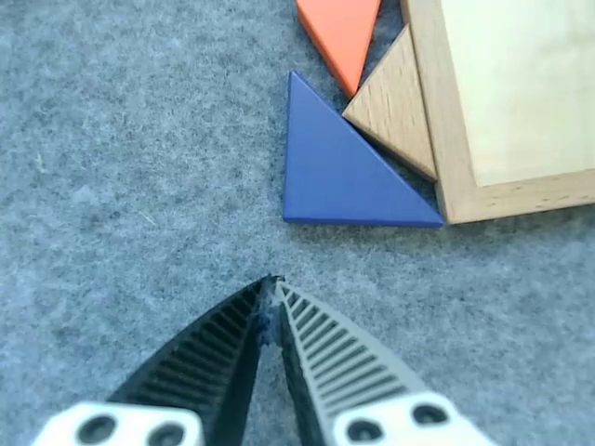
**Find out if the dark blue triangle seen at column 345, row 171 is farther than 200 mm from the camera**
No.

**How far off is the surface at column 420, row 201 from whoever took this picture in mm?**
118 mm.

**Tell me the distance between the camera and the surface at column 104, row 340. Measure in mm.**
135 mm.

